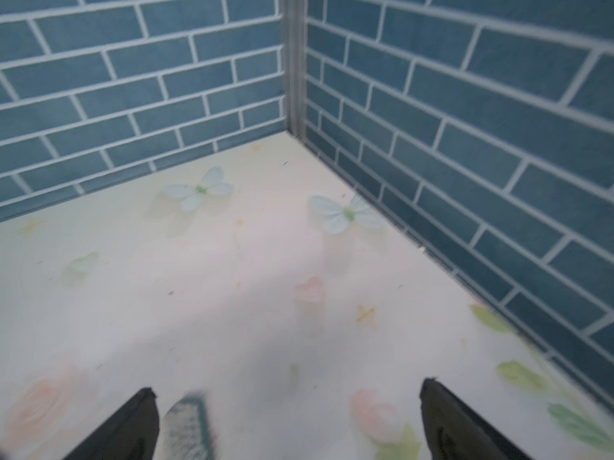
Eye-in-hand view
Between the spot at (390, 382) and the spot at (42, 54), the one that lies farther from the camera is the spot at (42, 54).
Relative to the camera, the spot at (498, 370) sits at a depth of 26.9cm.
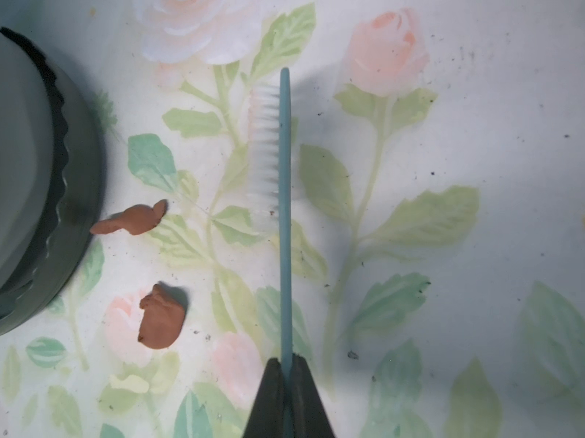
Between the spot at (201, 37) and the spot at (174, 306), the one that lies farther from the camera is the spot at (201, 37).
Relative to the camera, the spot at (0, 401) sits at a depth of 16.5cm.
